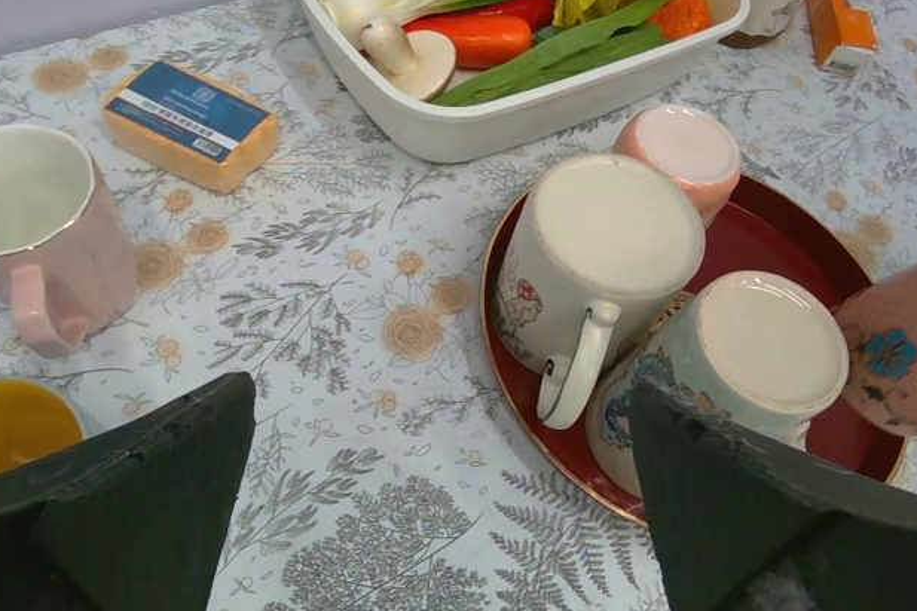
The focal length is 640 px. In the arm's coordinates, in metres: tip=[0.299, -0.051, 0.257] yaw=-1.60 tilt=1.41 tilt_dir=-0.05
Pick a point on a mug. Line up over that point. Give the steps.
Mug: at (15, 204)
Going straight down, the gripper lands at: (393, 565)
Error right in the picture ≈ -0.218 m
Error up in the picture ≈ 0.165 m
Picture right, in the arm's axes = (cos(yaw), sin(yaw)) = (cos(-1.60), sin(-1.60)) = (-0.029, -1.000)
Picture up, in the arm's axes = (-sin(yaw), cos(yaw)) = (1.000, -0.029)
Move = error right × picture right + error up × picture up = -0.218 × (-0.029, -1.000) + 0.165 × (1.000, -0.029) = (0.171, 0.213) m
New position = tip + move = (0.299, -0.051) + (0.171, 0.213) = (0.470, 0.162) m
Length of the move = √(0.171² + 0.213²) = 0.273 m
Lined up to begin with (within 0.02 m)? 0.273 ≥ 0.02, so no
